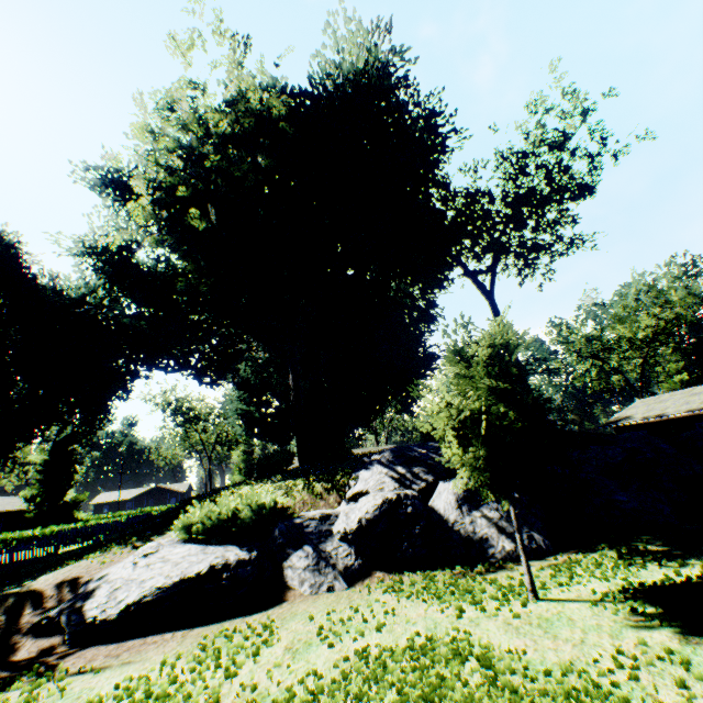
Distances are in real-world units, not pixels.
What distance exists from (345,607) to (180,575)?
11.6 ft

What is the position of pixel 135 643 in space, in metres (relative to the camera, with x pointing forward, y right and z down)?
(6.27, -3.85, 5.20)

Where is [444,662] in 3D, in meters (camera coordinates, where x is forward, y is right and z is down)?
(4.29, 1.13, 3.80)

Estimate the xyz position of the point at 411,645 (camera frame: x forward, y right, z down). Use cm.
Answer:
(474, 81, 396)

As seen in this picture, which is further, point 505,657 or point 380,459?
point 380,459

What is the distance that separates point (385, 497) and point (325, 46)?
822 inches

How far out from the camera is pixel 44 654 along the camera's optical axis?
6.32 meters

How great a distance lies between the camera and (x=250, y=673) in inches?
185

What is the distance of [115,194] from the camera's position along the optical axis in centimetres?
2877

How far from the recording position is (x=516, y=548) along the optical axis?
810 cm

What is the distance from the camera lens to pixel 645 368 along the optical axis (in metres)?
74.1

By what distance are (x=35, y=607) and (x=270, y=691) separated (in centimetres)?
709

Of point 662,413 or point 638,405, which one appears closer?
point 662,413

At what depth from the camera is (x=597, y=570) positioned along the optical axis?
6.77 m

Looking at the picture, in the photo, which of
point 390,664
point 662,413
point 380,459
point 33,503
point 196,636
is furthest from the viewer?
point 33,503

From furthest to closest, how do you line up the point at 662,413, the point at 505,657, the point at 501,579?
the point at 662,413 > the point at 501,579 > the point at 505,657

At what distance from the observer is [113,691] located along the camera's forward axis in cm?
473

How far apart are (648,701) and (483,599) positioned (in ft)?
9.96

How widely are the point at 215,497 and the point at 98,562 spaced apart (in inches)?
192

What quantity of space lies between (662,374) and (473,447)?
83.3 meters

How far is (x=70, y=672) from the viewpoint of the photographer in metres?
5.45

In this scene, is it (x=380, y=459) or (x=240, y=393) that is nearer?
(x=380, y=459)

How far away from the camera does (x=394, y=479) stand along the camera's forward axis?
10.5 meters
